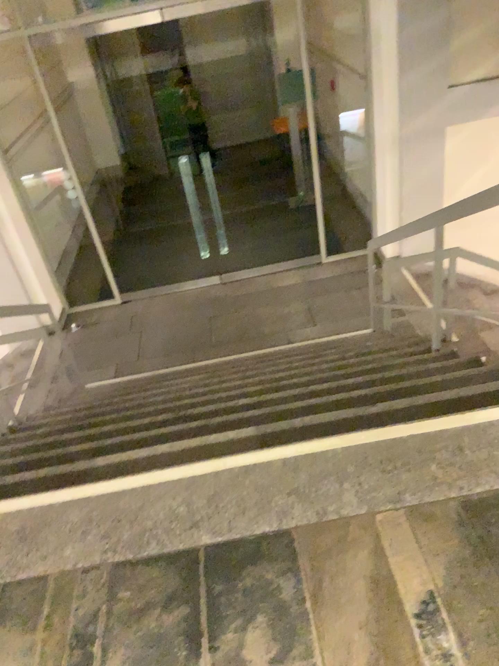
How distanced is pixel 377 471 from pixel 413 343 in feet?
6.52

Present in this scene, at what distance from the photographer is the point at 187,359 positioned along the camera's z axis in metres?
4.88

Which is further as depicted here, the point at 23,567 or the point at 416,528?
the point at 23,567

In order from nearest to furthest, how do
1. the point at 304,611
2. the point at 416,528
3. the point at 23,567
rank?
1. the point at 304,611
2. the point at 416,528
3. the point at 23,567

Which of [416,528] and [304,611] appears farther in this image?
[416,528]

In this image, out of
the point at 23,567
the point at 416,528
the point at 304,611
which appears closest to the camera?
the point at 304,611

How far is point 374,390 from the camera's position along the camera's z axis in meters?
2.51

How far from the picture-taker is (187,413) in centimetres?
287

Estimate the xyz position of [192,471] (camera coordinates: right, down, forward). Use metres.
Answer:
(-0.19, 0.49, 1.87)

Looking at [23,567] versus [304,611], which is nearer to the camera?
[304,611]

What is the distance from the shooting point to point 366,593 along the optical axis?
143 cm

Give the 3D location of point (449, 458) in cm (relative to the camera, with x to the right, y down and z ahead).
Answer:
(63, 41, 173)

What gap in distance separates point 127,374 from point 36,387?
34.2 inches

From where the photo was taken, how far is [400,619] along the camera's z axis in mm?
1361

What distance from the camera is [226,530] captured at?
5.42 ft

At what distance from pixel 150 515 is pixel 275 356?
2571 millimetres

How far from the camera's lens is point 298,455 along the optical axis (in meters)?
1.85

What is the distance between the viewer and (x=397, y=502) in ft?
5.36

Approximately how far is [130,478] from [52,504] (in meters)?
0.26

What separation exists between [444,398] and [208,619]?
48.9 inches

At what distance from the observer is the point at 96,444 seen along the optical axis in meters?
2.55

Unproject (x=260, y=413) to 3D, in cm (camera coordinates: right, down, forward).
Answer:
(5, 40, 254)

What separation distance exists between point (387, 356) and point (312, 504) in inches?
70.7
